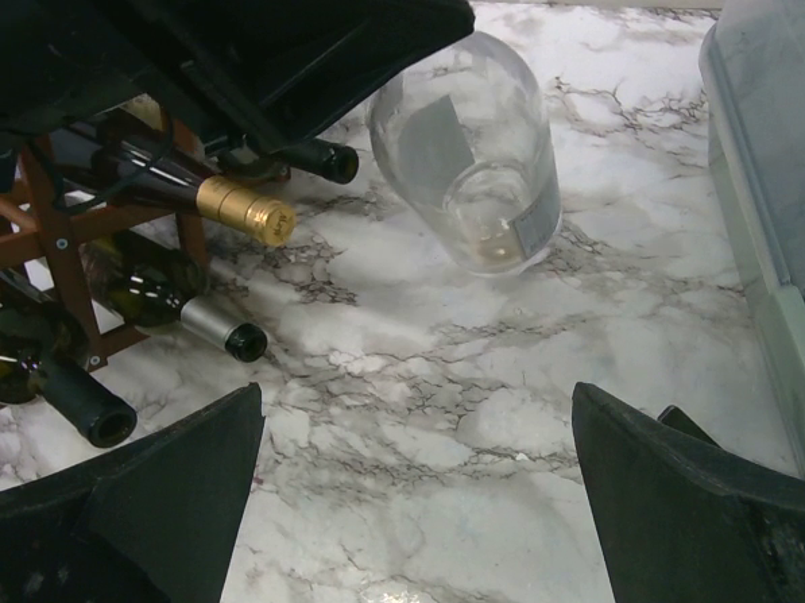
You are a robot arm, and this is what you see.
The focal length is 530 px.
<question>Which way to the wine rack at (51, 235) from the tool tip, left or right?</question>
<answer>Should be left.</answer>
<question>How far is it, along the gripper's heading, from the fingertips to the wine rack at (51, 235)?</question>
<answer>Still 21.1 cm.</answer>
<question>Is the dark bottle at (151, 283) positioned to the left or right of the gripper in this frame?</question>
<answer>Hmm, left.</answer>
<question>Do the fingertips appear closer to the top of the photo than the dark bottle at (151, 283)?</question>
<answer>No.</answer>
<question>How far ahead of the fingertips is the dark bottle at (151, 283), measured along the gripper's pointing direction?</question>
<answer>About 21.3 cm.</answer>
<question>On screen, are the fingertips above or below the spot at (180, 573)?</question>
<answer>In the picture, the fingertips are above the spot at (180, 573).</answer>
